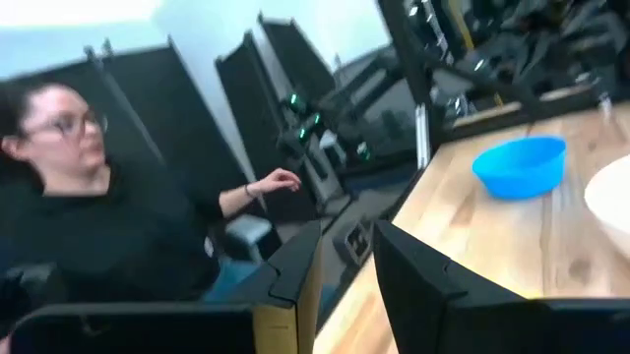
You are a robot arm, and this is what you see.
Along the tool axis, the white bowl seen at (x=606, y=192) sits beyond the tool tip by 18.9 cm.
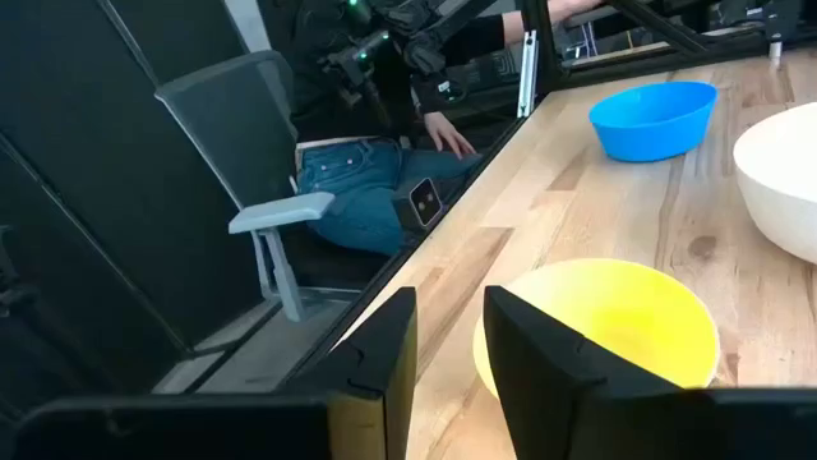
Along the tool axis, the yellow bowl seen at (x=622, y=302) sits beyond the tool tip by 12.6 cm.
